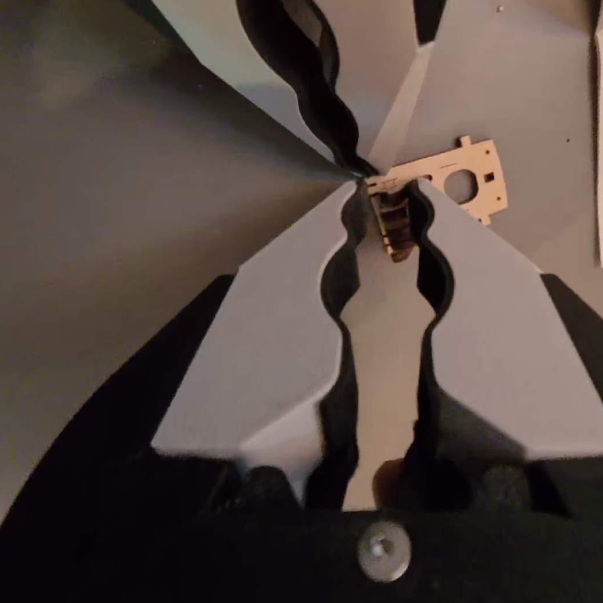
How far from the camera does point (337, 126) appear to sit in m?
0.131

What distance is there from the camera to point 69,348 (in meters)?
0.190

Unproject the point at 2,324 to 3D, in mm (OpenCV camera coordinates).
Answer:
(-97, 5, 187)

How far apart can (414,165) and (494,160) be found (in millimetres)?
30

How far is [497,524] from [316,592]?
2.0 cm

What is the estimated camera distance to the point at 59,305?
18.3 cm

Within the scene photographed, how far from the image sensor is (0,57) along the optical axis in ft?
0.488

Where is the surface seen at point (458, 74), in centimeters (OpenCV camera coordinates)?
(5.5, -7.8, 14.2)

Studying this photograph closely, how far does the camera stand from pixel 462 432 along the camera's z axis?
7.0 centimetres

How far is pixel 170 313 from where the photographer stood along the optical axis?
18.3cm

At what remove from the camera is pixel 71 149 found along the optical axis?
160mm

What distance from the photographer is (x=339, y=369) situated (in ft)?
0.251

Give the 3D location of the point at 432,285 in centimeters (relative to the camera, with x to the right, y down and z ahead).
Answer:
(3.1, -0.4, 10.3)

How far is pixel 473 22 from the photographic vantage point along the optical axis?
134 millimetres
